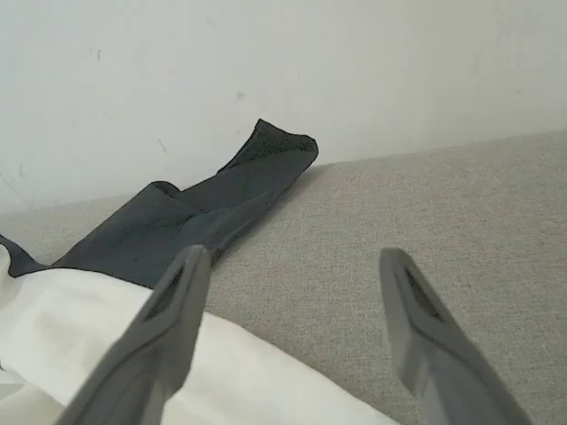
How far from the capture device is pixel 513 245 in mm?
277

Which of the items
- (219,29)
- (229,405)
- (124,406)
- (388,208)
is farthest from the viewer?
(219,29)

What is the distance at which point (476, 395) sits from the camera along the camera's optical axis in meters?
0.069

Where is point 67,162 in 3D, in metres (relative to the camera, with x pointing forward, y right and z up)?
(0.624, -0.299, 0.069)

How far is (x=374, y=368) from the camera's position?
22.4cm

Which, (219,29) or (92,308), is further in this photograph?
(219,29)

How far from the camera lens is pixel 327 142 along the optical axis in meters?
0.554

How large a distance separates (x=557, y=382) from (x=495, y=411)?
16.9cm

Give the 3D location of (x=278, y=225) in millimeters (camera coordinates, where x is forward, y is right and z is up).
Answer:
(350, -4, -10)

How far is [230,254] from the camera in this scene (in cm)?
32.8

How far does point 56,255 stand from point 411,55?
402mm

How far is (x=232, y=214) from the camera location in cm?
35.0

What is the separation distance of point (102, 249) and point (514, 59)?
17.64 inches

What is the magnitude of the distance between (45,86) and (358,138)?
392 millimetres

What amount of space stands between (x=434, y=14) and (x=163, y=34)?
0.956 feet

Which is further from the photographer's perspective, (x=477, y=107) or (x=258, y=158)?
(x=477, y=107)

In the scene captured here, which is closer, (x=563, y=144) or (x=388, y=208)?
(x=388, y=208)

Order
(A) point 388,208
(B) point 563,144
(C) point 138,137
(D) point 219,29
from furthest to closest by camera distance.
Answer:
(C) point 138,137 > (D) point 219,29 > (B) point 563,144 > (A) point 388,208

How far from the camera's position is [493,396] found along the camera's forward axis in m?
0.068

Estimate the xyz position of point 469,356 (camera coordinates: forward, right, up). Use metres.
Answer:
(0.075, 0.032, -0.025)

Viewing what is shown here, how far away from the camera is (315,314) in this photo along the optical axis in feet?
0.854

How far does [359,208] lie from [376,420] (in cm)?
18.3

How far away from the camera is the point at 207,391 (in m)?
0.215
